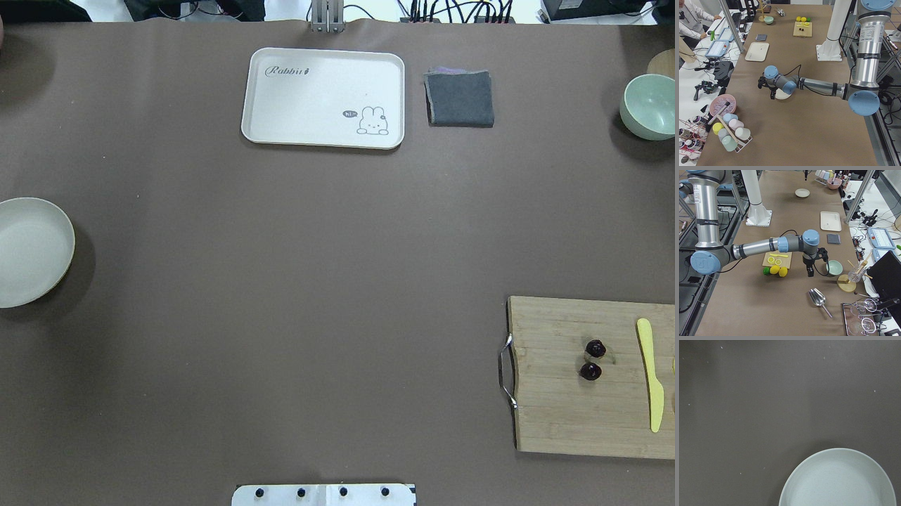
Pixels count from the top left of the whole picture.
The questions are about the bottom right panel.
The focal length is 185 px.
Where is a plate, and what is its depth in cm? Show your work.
Pixel: (837, 491)
Endpoints: (782, 489), (893, 489)
Apparent size = 893 - 782 = 111 px
Actual size ~ 20.3 cm
Depth = focal length * actual size / apparent size = 185 * 20.3 / 111 = 33.8 cm
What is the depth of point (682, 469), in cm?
32.1
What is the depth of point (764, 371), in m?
0.350
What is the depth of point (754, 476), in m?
0.335
